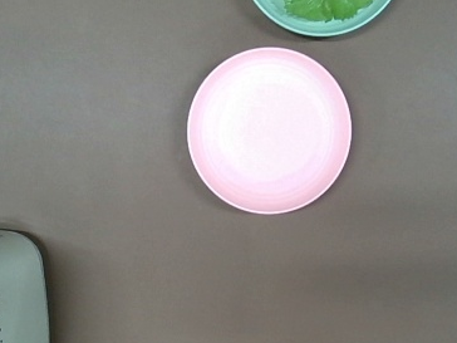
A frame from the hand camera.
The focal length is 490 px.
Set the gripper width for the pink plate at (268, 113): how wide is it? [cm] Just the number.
20.3
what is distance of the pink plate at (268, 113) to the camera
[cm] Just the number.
61.3
